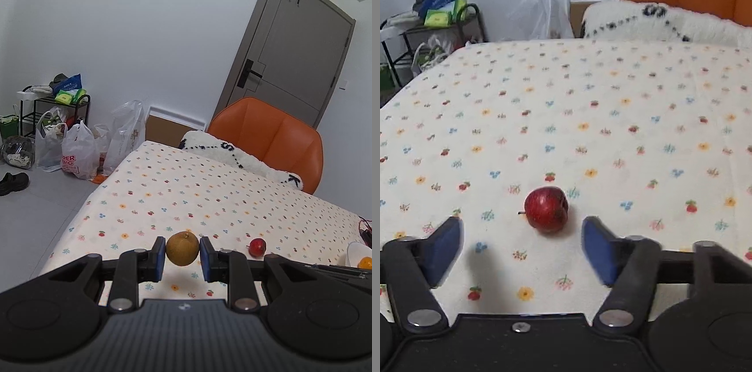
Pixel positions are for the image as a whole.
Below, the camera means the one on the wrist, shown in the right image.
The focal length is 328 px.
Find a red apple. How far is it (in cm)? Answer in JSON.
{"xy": [546, 209], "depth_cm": 16.2}
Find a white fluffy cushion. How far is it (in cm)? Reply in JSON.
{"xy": [686, 25], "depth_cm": 51.5}
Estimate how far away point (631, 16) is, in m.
0.571
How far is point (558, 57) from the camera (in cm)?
34.5
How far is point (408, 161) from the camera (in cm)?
24.7
